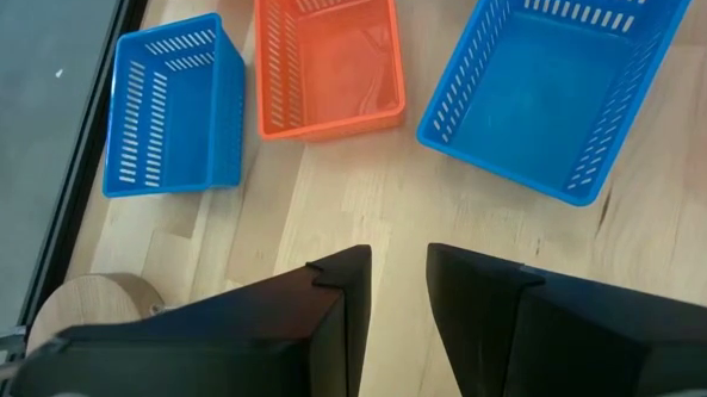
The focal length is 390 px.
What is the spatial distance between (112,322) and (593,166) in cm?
40.5

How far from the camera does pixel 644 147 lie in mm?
268

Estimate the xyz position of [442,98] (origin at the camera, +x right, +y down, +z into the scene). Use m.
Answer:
(0.063, -0.070, 0.270)

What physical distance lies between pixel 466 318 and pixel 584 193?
19.1 centimetres

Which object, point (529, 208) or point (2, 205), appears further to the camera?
point (2, 205)

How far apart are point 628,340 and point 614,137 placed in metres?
0.231

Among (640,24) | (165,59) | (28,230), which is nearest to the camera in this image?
(640,24)

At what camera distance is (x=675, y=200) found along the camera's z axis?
0.256 m

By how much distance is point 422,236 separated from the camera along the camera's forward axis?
0.305 meters

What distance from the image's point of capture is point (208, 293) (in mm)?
355

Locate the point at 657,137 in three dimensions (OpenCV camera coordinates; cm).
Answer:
(21.5, -4.3, 26.6)

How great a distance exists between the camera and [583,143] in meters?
0.279

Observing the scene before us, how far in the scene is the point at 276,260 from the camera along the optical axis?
1.116 ft

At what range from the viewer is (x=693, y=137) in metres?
0.259

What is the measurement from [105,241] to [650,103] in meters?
0.507

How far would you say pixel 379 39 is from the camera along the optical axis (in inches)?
13.73

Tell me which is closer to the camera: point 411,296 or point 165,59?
point 411,296

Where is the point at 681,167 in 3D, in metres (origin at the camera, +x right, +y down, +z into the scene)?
(0.226, -0.021, 0.258)

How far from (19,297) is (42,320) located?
0.087 m

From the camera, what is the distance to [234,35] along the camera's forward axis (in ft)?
1.326

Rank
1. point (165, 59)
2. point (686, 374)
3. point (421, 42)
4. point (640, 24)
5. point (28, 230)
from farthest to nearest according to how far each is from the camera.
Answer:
point (28, 230)
point (165, 59)
point (421, 42)
point (640, 24)
point (686, 374)

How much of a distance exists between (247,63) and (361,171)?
6.76 inches

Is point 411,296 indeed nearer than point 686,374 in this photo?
No
